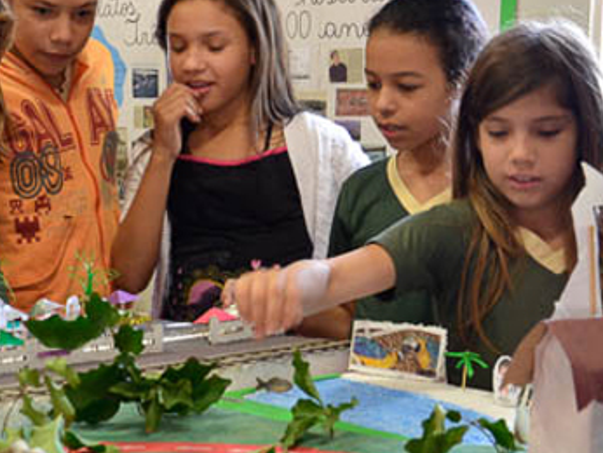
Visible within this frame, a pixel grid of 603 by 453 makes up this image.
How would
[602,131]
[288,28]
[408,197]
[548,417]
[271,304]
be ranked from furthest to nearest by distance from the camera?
[288,28]
[408,197]
[602,131]
[271,304]
[548,417]

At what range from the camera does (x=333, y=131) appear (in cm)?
286

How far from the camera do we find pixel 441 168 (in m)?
2.62

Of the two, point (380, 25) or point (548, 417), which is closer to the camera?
point (548, 417)

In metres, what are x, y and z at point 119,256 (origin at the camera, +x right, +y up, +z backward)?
(-0.41, -0.07, -2.81)

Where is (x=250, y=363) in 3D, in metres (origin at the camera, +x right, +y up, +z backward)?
(-0.08, -0.22, -2.06)

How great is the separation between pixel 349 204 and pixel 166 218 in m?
0.43

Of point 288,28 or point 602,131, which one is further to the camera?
point 288,28

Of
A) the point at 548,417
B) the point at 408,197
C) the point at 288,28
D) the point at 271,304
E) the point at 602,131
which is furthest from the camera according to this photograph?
the point at 288,28

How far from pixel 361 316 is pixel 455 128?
46 cm

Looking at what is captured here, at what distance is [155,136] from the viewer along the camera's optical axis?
276cm

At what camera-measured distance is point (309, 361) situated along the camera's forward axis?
215 cm

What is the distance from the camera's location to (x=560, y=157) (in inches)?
84.1

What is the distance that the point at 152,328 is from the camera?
2078mm

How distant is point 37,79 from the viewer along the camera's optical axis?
8.91ft

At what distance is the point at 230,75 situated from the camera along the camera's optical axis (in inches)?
108

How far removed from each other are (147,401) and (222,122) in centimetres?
126

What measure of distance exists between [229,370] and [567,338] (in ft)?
2.81

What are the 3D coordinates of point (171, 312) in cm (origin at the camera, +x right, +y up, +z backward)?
(-29, -19, -277)

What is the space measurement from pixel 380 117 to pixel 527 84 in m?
0.57

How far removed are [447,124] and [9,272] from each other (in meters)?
0.96

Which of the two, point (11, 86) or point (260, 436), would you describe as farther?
point (11, 86)

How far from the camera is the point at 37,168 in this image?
269 centimetres
